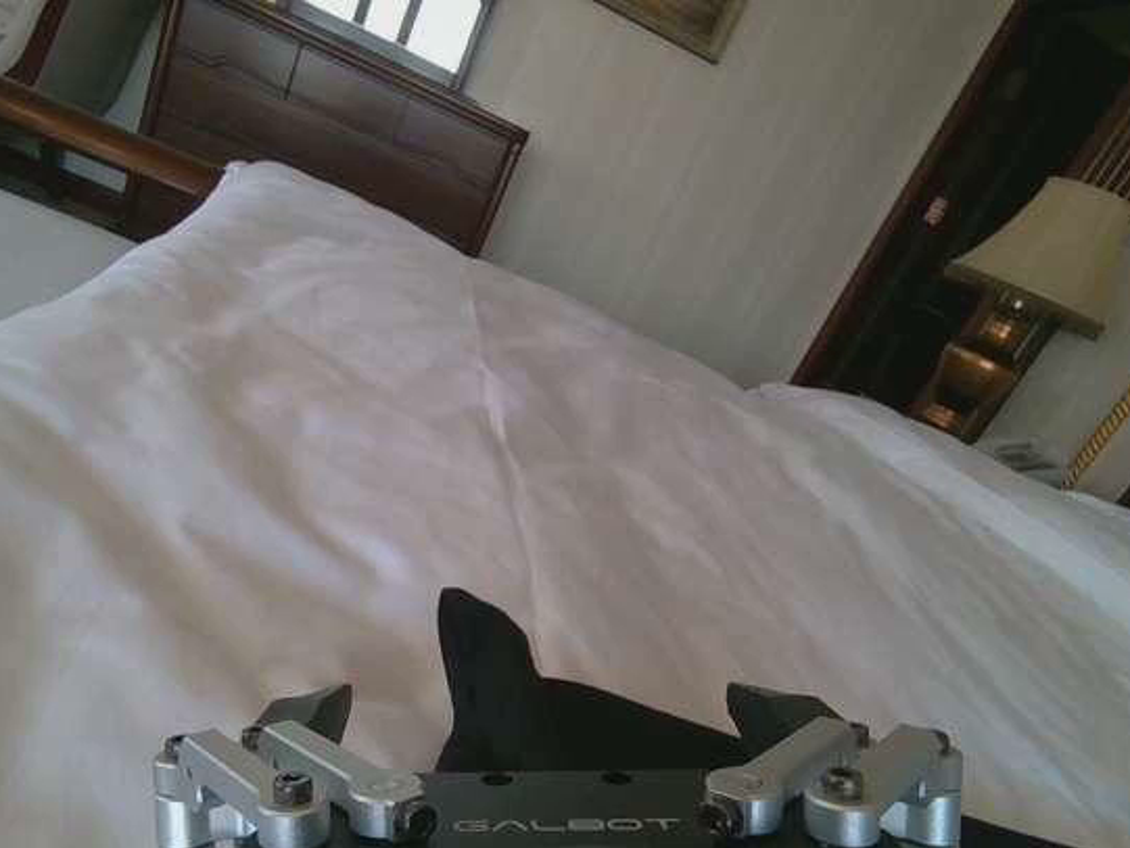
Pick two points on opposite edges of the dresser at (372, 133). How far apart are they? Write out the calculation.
Physical size ≈ 114.4 cm
Endpoints: (159, 49), (506, 187)
Apparent size = √((506 − 159)² + (187 − 49)²) = 373 px
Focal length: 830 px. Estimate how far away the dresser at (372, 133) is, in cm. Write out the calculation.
Distance = focal length × physical size / apparent size = 830 × 114.4 / 373 = 254.6 cm
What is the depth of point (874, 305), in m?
3.421
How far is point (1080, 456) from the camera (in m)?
2.193
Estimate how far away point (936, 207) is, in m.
3.244
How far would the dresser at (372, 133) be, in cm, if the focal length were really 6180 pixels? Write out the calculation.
Distance = focal length × physical size / apparent size = 6180 × 114.4 / 373 = 1895.4 cm
